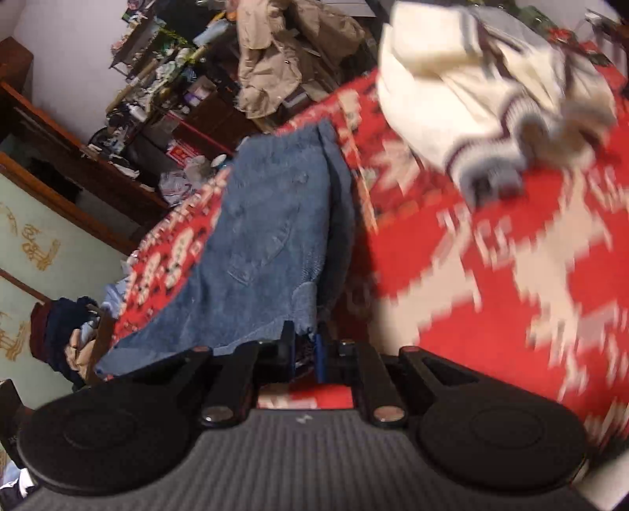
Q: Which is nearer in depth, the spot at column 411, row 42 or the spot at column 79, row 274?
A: The spot at column 411, row 42
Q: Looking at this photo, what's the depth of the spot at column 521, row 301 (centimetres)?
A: 14.8 cm
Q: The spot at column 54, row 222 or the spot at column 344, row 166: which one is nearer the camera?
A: The spot at column 344, row 166
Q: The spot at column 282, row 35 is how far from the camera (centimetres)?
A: 79.4 cm
